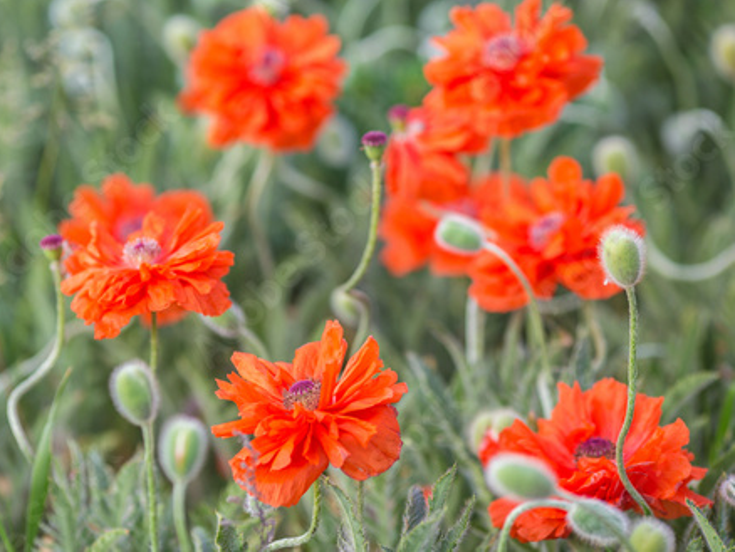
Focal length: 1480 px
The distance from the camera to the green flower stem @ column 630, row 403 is 0.46 meters.
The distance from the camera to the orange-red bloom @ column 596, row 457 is 0.51 meters.
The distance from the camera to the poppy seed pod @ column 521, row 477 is 0.43 meters.
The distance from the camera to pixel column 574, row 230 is 0.57 meters.
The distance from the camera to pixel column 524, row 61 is 0.61 meters.
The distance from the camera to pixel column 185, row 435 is 0.50 meters.
